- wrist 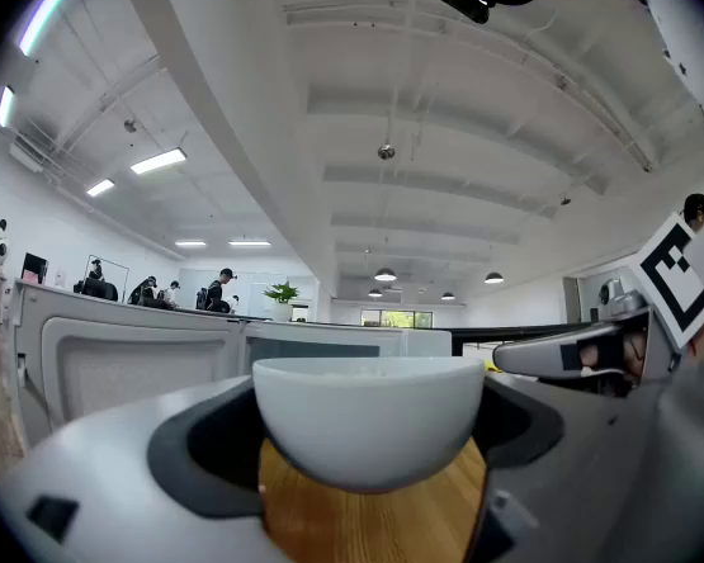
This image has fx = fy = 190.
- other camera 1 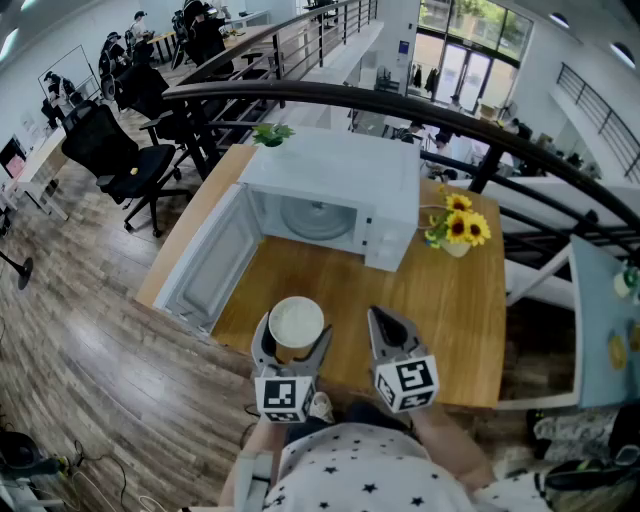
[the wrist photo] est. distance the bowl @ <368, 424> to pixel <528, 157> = 3.55 m.
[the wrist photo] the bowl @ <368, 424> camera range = 0.05 m.
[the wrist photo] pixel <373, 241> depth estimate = 4.16 m.
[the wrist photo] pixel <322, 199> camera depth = 3.11 m.
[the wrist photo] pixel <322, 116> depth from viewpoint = 1.76 m.
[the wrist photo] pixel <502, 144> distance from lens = 1.77 m.
